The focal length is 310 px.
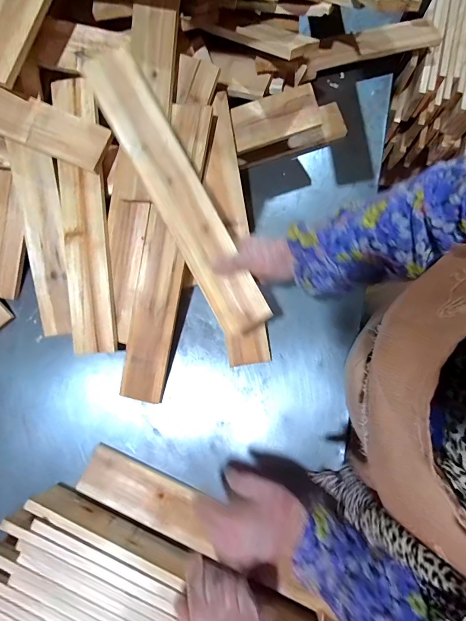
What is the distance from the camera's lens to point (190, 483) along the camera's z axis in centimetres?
54.4

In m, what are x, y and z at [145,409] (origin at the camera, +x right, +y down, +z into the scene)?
(-0.166, 0.186, 0.580)

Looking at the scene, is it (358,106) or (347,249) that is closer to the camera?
(347,249)

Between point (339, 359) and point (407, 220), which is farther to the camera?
point (339, 359)

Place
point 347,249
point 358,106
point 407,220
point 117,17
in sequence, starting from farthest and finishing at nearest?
point 358,106, point 117,17, point 347,249, point 407,220

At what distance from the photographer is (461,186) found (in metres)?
0.308

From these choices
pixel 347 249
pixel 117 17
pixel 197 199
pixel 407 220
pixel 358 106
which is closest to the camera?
pixel 407 220

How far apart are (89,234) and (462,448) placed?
58.8 cm

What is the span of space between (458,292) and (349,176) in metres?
0.516

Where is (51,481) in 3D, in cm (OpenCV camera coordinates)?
(-32.2, 30.3, 54.5)

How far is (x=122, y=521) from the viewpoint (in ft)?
1.722

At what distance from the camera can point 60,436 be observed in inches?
22.78

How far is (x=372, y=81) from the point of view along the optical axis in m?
0.680

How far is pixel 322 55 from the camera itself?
0.661m

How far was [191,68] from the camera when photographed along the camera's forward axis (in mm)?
540

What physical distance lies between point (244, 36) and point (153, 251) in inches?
16.32

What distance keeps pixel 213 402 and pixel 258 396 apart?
86 millimetres

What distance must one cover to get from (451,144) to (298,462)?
2.954 ft

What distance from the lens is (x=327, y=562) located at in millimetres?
367

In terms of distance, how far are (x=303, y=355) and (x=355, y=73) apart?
25.15 inches

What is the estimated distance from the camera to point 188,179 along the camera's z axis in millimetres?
474

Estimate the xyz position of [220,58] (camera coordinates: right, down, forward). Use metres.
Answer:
(-0.025, -0.502, 0.612)

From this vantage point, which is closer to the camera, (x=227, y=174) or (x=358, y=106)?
(x=227, y=174)
